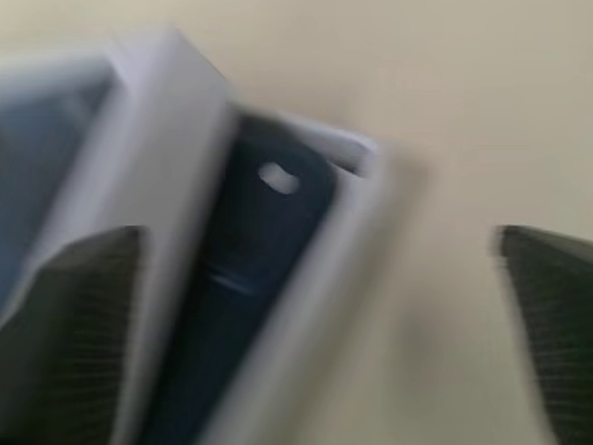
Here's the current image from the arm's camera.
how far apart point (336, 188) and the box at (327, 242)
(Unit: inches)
~0.5in.
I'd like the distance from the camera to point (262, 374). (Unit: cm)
~13.0cm.
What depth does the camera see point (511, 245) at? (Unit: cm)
~10.2cm.
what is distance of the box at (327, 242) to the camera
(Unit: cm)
~14.0cm.
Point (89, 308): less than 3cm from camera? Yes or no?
No.
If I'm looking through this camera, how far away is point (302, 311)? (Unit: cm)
~13.4cm.
